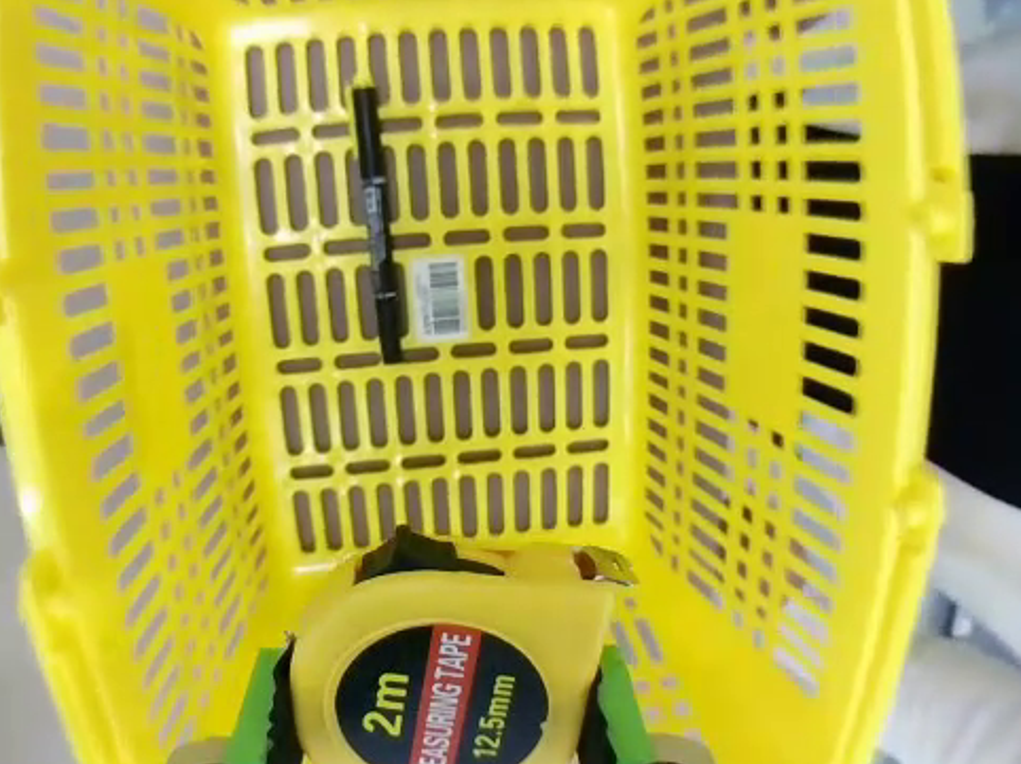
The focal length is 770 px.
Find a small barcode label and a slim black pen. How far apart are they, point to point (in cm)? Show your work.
Small barcode label: pixel (445, 301), depth ~ 35.1 cm
Slim black pen: pixel (378, 227), depth ~ 32.8 cm
Offset across the image ~ 4.2 cm
Depth offset = 35.1 - 32.8 = 2.3 cm
Total distance = sqrt(offset across the image**2 + depth offset**2) = sqrt(4.2**2 + 2.3**2) = 4.8 cm
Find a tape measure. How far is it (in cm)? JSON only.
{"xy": [441, 701], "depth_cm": 12.3}
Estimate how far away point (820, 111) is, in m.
0.203
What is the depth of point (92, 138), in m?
0.201
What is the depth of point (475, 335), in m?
0.358
